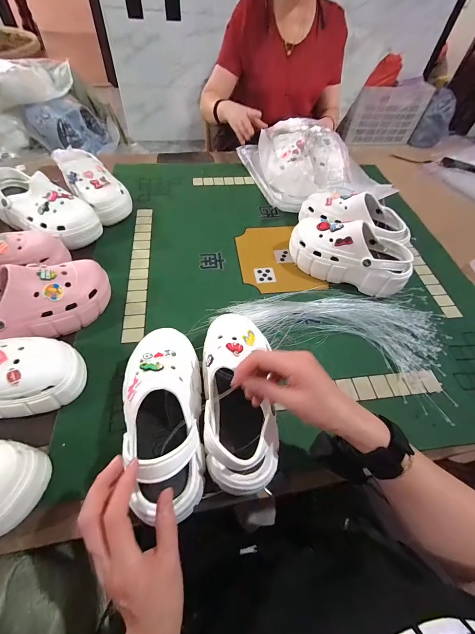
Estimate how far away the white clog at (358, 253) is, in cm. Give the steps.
Edge pixels: (290, 233), (412, 273)
True size ~ 26.9 cm
Apparent size = sqrt((412 - 290)**2 + (273 - 233)**2) = 128 px
Focal length ~ 270 px
Depth = focal length * true size / apparent size = 270 * 26.9 / 128 = 56.7 cm
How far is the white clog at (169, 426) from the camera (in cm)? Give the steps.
Edge pixels: (171, 327), (178, 522)
True size ~ 25.8 cm
Apparent size = sqrt((178 - 171)**2 + (522 - 327)**2) = 195 px
Depth = focal length * true size / apparent size = 270 * 25.8 / 195 = 35.7 cm
